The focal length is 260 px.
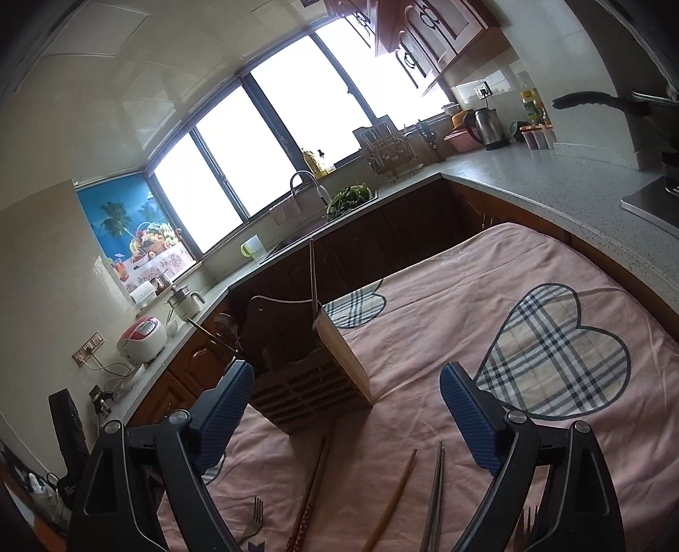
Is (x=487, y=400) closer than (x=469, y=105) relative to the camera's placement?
Yes

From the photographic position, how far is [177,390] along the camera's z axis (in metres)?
0.965

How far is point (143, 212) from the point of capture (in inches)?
69.58

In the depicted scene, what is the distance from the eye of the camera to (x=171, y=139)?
1722 millimetres

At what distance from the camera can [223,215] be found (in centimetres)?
210.9

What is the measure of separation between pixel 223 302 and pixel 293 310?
1340 mm

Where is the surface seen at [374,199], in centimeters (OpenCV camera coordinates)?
(14.9, -47.4, 128.6)

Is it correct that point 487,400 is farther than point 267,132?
No

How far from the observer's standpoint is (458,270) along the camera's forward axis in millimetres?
463

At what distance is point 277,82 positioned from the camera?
1.531 meters

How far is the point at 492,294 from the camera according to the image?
0.355m

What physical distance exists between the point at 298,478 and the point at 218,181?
2305 mm

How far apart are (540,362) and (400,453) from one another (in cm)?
18.2

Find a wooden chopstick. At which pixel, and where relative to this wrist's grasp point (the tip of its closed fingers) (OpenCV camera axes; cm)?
(397, 497), offset (4.9, 16.1, 6.0)

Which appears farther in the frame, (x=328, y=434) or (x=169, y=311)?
(x=169, y=311)

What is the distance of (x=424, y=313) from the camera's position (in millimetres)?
416

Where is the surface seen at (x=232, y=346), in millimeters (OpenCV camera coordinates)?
(-162, 79, 345)

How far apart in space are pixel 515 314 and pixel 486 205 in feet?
1.905
